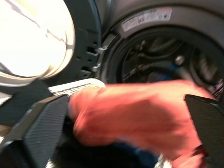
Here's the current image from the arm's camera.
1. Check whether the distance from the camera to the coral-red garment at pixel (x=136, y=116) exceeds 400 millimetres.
no
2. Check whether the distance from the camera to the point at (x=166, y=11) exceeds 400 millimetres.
no
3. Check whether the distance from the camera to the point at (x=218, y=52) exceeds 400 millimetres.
no
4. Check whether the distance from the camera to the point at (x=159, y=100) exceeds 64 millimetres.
yes
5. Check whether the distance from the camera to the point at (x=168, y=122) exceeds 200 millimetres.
no
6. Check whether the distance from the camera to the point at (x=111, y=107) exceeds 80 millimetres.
yes
